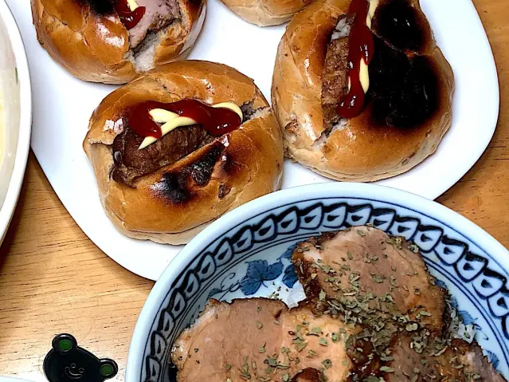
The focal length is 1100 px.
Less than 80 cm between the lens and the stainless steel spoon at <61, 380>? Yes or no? yes
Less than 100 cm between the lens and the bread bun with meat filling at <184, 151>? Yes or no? yes
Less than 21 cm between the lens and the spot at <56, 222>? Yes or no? no
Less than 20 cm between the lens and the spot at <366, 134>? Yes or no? no
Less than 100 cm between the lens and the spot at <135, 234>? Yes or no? yes
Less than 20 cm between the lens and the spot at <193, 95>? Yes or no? no
